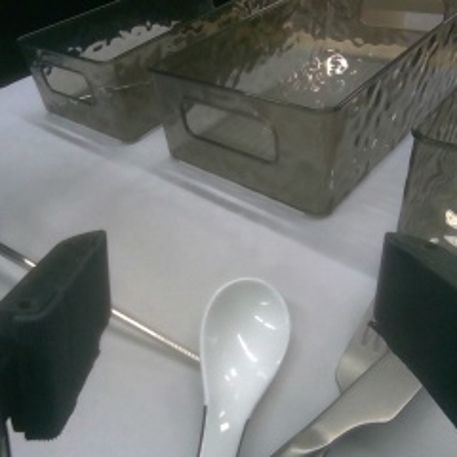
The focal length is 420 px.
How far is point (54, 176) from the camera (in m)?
0.36
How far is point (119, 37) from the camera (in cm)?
48.9
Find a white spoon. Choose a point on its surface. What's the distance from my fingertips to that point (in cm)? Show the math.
Where the fingertips would meet: at (237, 252), depth ≈ 11.2 cm
White spoon: at (240, 343), depth ≈ 20.5 cm
Forward = object depth - fingertip depth = 20.5 - 11.2 = 9.3 cm
Right of the fingertips ≈ 0.9 cm
Down from the fingertips ≈ 5.1 cm
Straight-line distance = √(forward² + right² + down²) = √(9.3² + 0.9² + 5.1²) = 10.6 cm
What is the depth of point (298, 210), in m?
0.28
